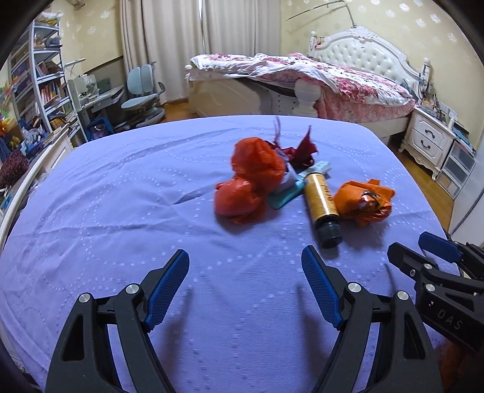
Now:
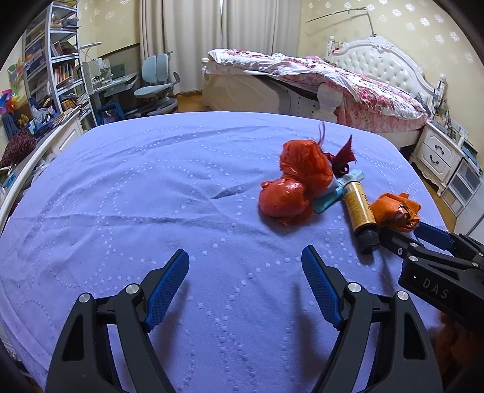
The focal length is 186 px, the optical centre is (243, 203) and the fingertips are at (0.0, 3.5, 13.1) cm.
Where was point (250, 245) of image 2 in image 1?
[203, 245]
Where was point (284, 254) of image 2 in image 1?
[236, 253]
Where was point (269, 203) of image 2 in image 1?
[219, 203]
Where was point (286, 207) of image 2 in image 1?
[234, 206]
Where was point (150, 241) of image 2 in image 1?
[121, 246]
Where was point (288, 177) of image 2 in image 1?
[237, 176]
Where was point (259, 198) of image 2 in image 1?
[214, 199]
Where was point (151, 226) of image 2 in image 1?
[122, 233]
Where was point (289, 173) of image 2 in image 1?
[238, 173]
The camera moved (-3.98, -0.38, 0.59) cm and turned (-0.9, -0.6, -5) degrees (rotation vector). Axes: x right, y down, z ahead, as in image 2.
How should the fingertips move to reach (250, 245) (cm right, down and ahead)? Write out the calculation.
Match in image 1: (203, 245)
Lens distortion: small
Corrected for the turn = (203, 245) rotated by (0.9, 0.6, 5) degrees = (202, 238)
Disparity in x = 202 - 250 = -48 px
Pixels from centre = 202 - 243 = -41 px
Depth = (focal length · move right - pixels from centre · move ahead) / disparity = (186 · (-3.98) - (-41) · 0.59) / (-48) = (-740.28 - (-24.19)) / (-48) = -716.09 / (-48) = 14.9 cm
Right of the camera = (x - centre x) · depth / focal length = (250 - 243) · 14.9 / 186 = 0.6 cm
Down from the camera = (y - centre y) · depth / focal length = (245 - 203) · 14.9 / 186 = 3.4 cm
Offset = (right, down, depth) - fingertips = (0.6, 3.4, 14.9) - (0.0, 3.5, 13.1) = (0.6, -0.1, 1.8) cm
Between the fingers? no
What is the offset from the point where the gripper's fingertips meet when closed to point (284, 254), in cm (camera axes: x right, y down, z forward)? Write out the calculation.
Match in image 1: (236, 253)
Lens distortion: small
Corrected for the turn = (236, 253) rotated by (0.9, 0.6, 5) degrees = (234, 249)
Disparity in x = 234 - 284 = -50 px
Pixels from centre = 234 - 243 = -9 px
Depth = (focal length · move right - pixels from centre · move ahead) / disparity = (186 · (-3.98) - (-9) · 0.59) / (-50) = (-740.28 - (-5.31)) / (-50) = -734.97 / (-50) = 14.7 cm
Right of the camera ≈ 3.4 cm
Down from the camera ≈ 4.3 cm
Offset = (right, down, depth) - fingertips = (3.4, 4.3, 14.7) - (0.0, 3.5, 13.1) = (3.4, 0.8, 1.6) cm
Between the fingers? maybe
